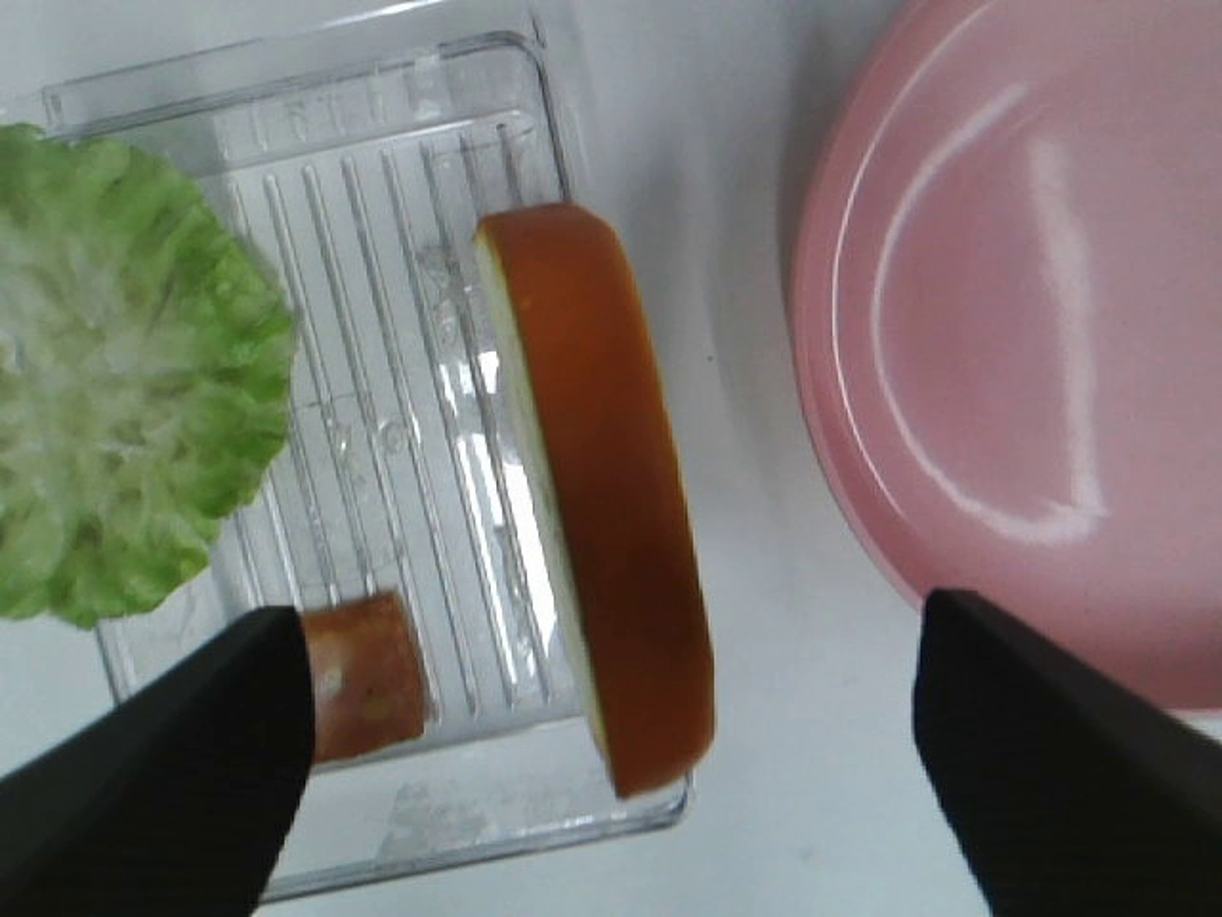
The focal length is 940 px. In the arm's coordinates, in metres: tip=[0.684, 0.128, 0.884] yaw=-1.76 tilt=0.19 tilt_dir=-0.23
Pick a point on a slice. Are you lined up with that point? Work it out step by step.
Slice: pixel (579, 373)
Going straight down, the gripper lands at: (604, 621)
Error right in the picture ≈ -0.005 m
Error up in the picture ≈ 0.035 m
Picture right, in the arm's axes = (cos(yaw), sin(yaw)) = (cos(-1.76), sin(-1.76)) = (-0.188, -0.982)
Picture up, in the arm's axes = (-sin(yaw), cos(yaw)) = (0.982, -0.188)
Move = error right × picture right + error up × picture up = -0.005 × (-0.188, -0.982) + 0.035 × (0.982, -0.188) = (0.035, -0.002) m
Goal = tip + move = (0.684, 0.128) + (0.035, -0.002) = (0.719, 0.126) m
Distance to move = √(0.035² + (-0.002)²) = 0.035 m
Lined up (within 0.02 m)? 0.035 ≥ 0.02, so no
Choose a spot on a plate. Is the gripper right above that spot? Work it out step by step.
Plate: pixel (1007, 277)
Going straight down, the gripper lands at: (604, 621)
Error right in the picture ≈ 0.112 m
Error up in the picture ≈ 0.048 m
Picture right, in the arm's axes = (cos(yaw), sin(yaw)) = (cos(-1.76), sin(-1.76)) = (-0.188, -0.982)
Picture up, in the arm's axes = (-sin(yaw), cos(yaw)) = (0.982, -0.188)
Move = error right × picture right + error up × picture up = 0.112 × (-0.188, -0.982) + 0.048 × (0.982, -0.188) = (0.026, -0.119) m
Goal = tip + move = (0.684, 0.128) + (0.026, -0.119) = (0.710, 0.009) m
Distance to move = √(0.026² + (-0.119)²) = 0.122 m
Lined up (within 0.02 m)? 0.122 ≥ 0.02, so no
